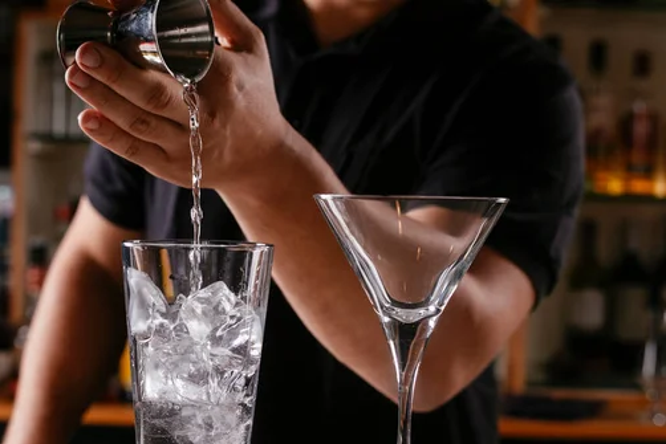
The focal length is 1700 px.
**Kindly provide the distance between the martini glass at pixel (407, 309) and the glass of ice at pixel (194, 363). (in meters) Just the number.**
0.14

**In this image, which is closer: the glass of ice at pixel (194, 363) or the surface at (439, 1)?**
glass of ice at pixel (194, 363)

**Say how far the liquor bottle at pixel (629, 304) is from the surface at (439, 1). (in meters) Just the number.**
1.40

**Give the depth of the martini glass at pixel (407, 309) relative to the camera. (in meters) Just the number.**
1.02

